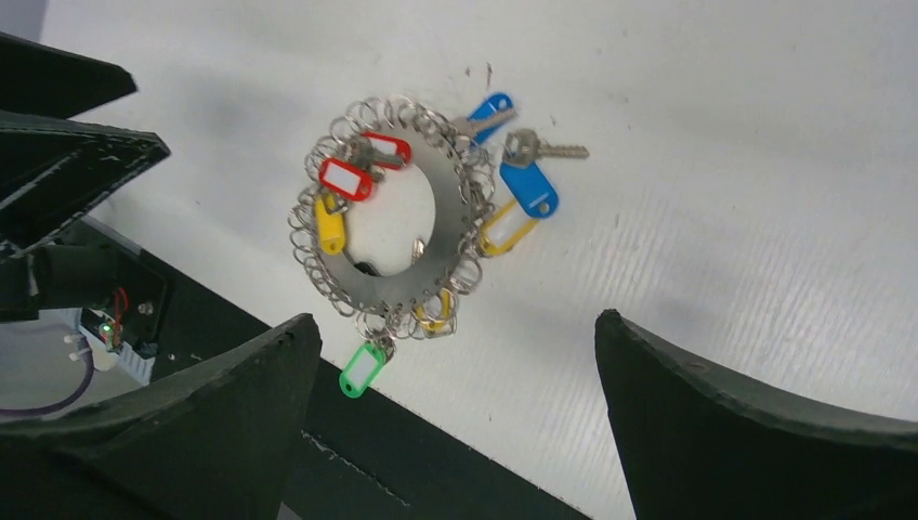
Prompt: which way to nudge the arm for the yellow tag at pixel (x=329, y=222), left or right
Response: left

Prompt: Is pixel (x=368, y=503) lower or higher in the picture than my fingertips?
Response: lower

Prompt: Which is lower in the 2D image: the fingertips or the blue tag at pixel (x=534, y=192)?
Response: the fingertips

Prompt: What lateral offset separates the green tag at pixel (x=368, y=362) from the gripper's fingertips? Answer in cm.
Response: left by 6.5 centimeters

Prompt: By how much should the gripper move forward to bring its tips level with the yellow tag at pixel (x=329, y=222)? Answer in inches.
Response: ~6.4 inches

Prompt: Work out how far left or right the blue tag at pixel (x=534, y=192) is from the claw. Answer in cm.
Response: right by 4.7 centimeters

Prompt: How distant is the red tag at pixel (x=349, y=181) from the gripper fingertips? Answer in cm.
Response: ~21.9 centimeters

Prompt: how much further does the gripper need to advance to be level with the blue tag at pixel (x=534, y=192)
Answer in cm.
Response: ~13.4 centimeters

